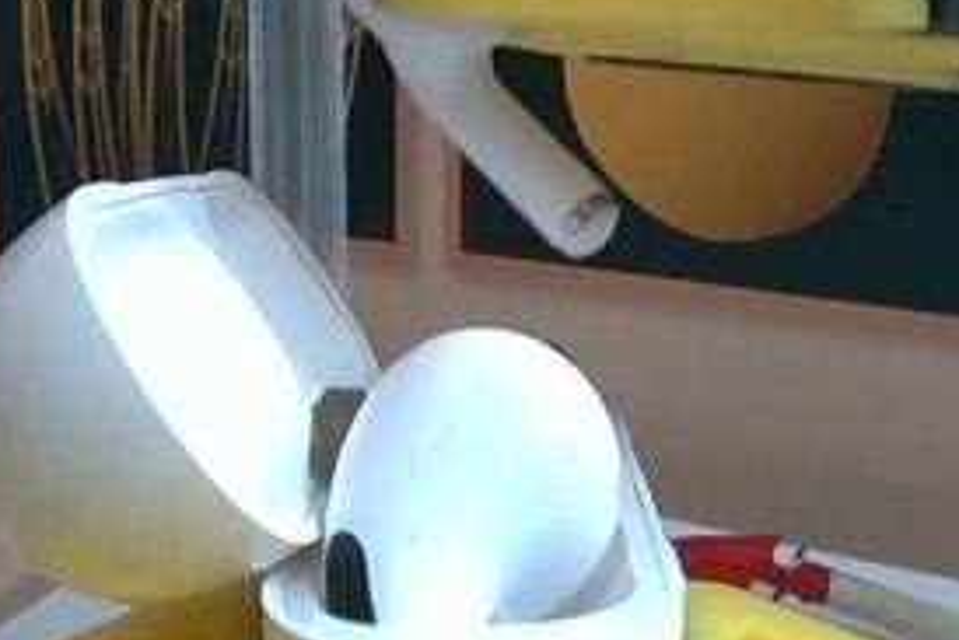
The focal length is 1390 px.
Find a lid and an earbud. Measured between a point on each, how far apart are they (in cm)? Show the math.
Lid: pixel (141, 361), depth ≈ 7.1 cm
Earbud: pixel (477, 473), depth ≈ 7.2 cm
Difference in the image plane ≈ 1.8 cm
Depth difference = 7.2 - 7.1 = 0.1 cm
Total distance = √(difference in the image plane² + depth difference²) = √(1.8² + 0.1²) = 1.8 cm
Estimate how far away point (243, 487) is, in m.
0.070
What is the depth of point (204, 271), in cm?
8.1
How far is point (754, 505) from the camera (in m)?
0.752
